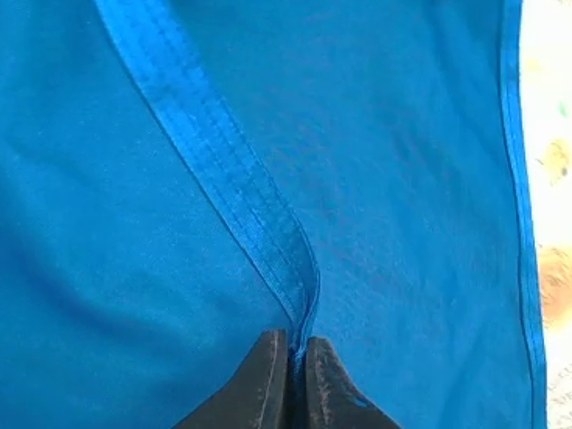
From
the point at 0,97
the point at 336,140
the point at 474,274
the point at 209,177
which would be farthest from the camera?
the point at 474,274

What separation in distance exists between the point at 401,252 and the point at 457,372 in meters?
0.057

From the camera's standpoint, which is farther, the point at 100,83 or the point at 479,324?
the point at 479,324

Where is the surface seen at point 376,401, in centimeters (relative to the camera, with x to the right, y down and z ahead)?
(3.5, 7.2, 23.0)

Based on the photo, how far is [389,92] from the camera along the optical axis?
0.231m

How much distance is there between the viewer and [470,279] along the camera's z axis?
0.247 meters

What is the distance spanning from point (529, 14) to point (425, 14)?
54mm

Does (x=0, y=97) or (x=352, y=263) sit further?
(x=352, y=263)

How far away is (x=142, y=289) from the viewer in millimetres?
193

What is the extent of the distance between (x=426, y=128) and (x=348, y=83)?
0.119 feet

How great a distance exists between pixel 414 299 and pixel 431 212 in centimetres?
3.5

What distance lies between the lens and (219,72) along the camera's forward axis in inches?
8.18

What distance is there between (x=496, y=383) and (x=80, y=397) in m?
0.169

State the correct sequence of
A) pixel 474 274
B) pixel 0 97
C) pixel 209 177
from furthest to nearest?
pixel 474 274
pixel 209 177
pixel 0 97

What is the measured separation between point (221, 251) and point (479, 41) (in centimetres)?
13.4

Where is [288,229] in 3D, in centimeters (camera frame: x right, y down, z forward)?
(0.1, 0.5, 21.4)

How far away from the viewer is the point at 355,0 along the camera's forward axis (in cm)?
22.4

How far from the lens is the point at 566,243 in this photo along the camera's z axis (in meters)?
0.270

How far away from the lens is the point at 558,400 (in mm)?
271

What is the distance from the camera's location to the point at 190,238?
0.654 feet

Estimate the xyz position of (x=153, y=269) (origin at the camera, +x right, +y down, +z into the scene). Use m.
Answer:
(-0.042, 0.018, 0.194)

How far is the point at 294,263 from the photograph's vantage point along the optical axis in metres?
0.214
